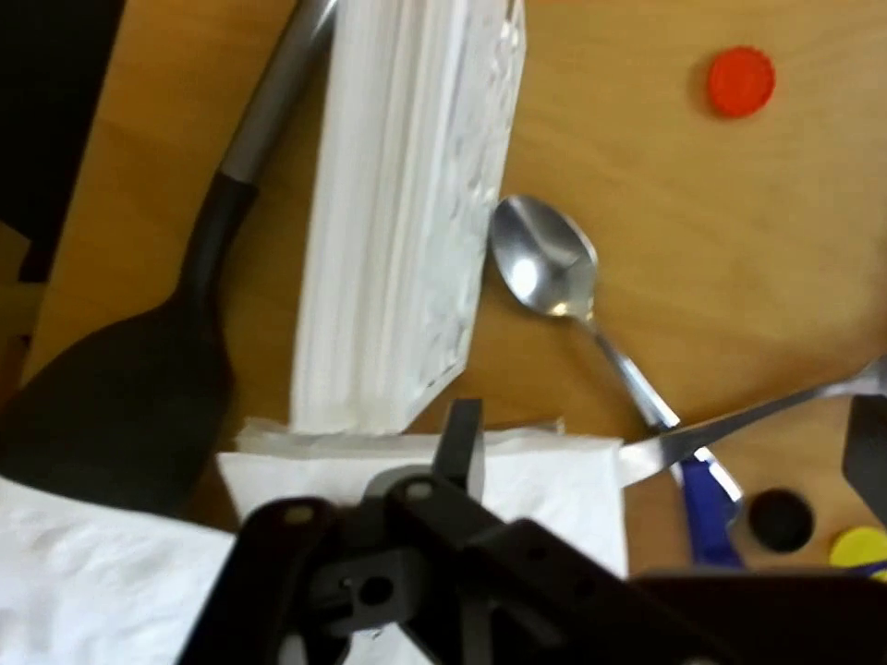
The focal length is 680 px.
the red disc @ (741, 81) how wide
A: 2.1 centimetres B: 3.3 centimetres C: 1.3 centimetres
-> B
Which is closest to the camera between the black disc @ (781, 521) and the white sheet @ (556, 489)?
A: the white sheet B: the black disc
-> A
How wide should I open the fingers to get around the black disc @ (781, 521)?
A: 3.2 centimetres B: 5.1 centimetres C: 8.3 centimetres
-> A
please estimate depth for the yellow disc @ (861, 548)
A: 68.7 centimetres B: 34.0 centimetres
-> B
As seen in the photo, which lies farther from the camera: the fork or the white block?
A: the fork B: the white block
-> A
